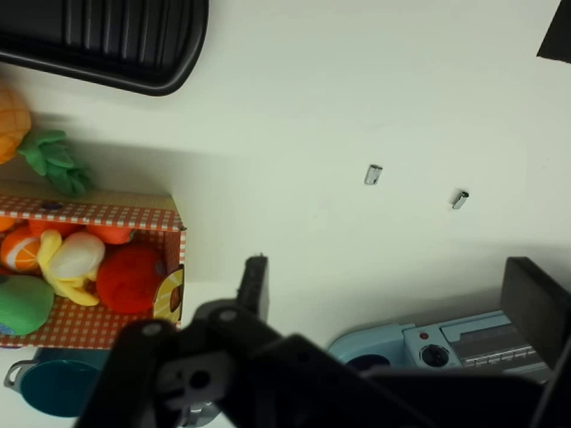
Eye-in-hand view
Looking at the spot at pixel (436, 302) and the spot at pixel (99, 214), the camera sits closer to the spot at pixel (99, 214).
The distance from the camera to the spot at pixel (100, 305) is 55 cm.
The estimated depth of the spot at pixel (113, 169) from the camera is 51 cm.
The camera's distance to the spot at pixel (157, 391) comes out to 10 cm.
Along the camera's viewing axis, the spot at pixel (309, 132) is 51 cm out.
Seen from the camera, the spot at pixel (222, 104) lies at a depth of 49 cm.
